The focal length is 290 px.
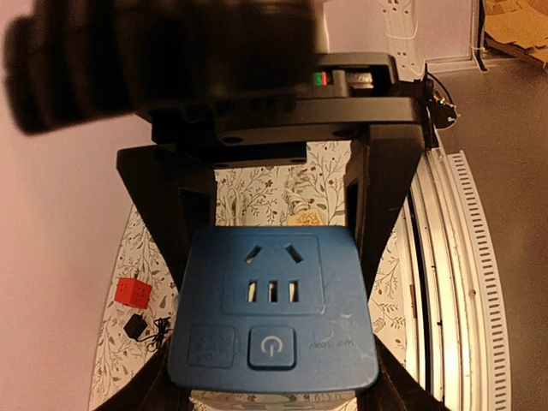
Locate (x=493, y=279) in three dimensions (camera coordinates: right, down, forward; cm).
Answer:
(36.0, 12.7, 36.7)

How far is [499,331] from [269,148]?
1.502 ft

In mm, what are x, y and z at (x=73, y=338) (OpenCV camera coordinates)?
(-480, 333, 540)

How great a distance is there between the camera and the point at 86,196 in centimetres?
66.1

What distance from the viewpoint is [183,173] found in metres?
0.113

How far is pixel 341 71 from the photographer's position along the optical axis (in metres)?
0.092

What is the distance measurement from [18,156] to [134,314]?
452 millimetres

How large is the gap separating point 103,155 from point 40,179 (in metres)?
0.218

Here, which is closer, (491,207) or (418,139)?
(418,139)

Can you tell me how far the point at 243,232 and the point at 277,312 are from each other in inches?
1.27

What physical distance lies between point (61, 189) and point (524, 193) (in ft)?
3.310

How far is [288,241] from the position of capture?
100 millimetres

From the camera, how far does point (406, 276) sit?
438mm

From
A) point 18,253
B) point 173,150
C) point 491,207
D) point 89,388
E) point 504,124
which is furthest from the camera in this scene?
point 89,388

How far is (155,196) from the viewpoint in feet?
0.330

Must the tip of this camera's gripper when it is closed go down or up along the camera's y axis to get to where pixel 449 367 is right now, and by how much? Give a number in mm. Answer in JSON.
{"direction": "down", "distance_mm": 198}

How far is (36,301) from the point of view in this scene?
0.475m

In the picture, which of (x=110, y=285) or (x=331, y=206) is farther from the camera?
(x=110, y=285)

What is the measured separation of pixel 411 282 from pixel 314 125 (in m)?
0.433

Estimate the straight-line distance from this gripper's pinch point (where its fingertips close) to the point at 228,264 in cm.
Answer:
3.5

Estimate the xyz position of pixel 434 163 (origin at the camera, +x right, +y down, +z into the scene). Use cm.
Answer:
(32.3, -7.4, 51.5)

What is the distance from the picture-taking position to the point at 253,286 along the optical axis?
90 mm

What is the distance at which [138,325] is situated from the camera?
0.562m

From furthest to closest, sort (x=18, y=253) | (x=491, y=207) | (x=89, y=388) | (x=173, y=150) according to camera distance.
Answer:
(x=89, y=388) → (x=18, y=253) → (x=491, y=207) → (x=173, y=150)

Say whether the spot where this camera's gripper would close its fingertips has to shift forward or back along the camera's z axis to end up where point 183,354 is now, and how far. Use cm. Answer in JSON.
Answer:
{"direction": "back", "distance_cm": 2.1}

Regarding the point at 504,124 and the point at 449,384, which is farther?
the point at 504,124

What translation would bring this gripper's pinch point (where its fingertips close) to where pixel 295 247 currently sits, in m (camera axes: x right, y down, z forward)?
(0.008, -0.037, 0.005)
